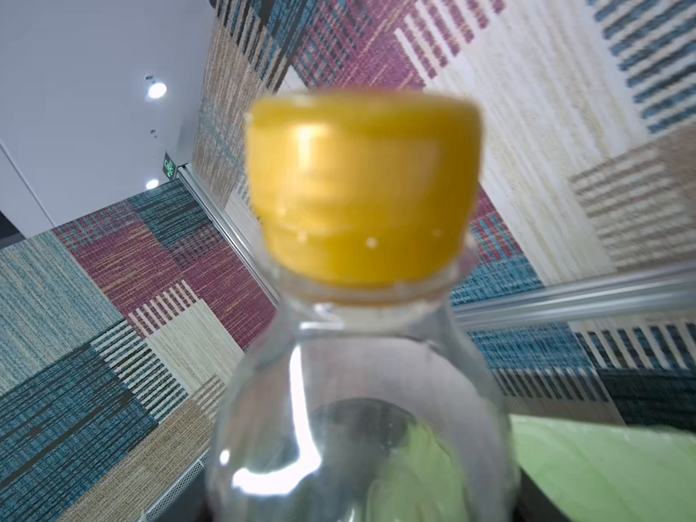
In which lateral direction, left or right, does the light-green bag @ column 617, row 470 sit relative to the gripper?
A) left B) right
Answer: B
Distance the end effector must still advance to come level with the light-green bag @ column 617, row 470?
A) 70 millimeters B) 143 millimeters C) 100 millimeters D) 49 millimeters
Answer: C
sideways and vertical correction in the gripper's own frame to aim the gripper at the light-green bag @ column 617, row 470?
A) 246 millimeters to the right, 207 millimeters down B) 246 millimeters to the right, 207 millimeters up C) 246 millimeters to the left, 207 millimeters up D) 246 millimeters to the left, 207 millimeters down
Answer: A
